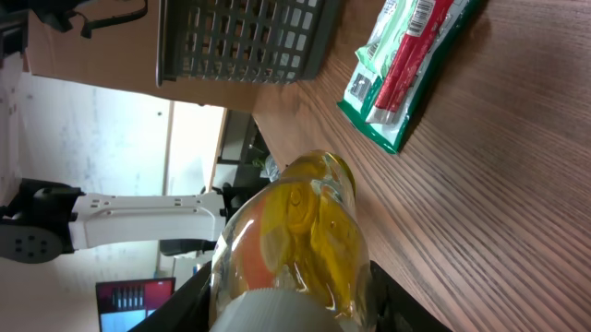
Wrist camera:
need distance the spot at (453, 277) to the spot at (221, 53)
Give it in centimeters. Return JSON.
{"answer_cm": 44.4}
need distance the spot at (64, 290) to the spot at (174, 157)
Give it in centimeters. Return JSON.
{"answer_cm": 206.6}
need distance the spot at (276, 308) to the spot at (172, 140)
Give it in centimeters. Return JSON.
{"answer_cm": 273.5}
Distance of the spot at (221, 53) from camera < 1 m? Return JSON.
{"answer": true}
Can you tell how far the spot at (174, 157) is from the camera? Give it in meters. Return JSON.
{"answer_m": 2.671}
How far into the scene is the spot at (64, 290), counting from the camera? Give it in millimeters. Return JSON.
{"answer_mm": 3196}
